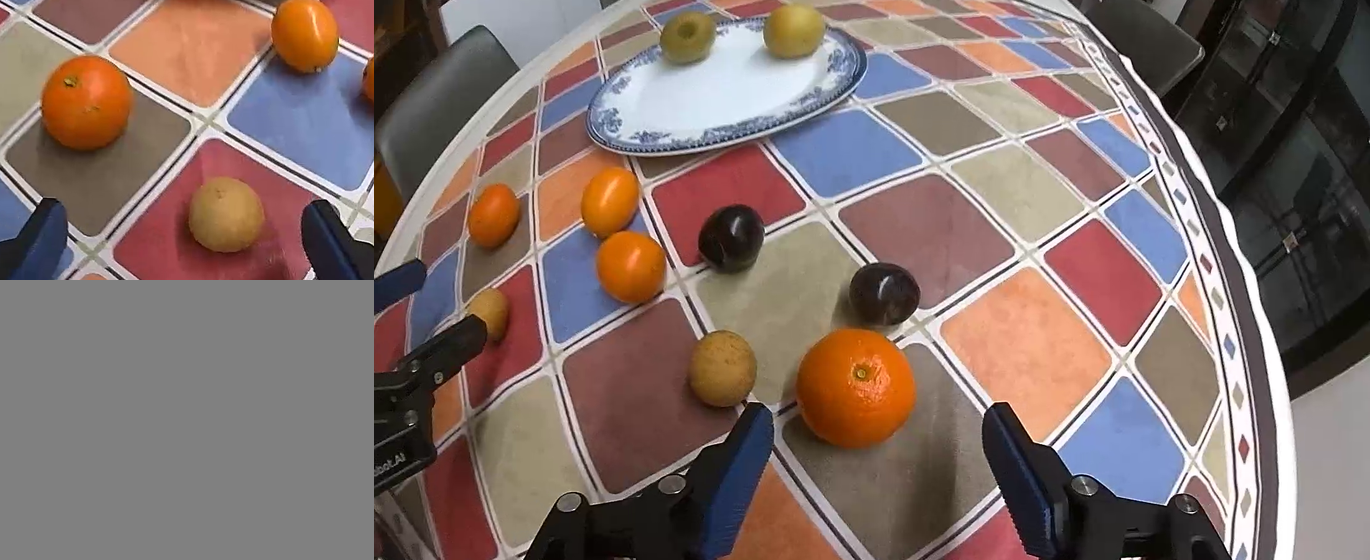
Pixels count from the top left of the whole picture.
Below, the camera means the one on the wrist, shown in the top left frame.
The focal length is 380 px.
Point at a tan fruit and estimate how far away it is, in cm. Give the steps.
Position in the image: (226, 214)
Edge pixels: (187, 214), (265, 214)
Apparent span = 265 - 187 = 78 px
Actual span ≈ 2.8 cm
Depth = focal length × actual span / apparent span = 380 × 2.8 / 78 = 13.6 cm
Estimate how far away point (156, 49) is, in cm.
19.8
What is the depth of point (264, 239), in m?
0.139
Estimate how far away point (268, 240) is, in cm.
13.8
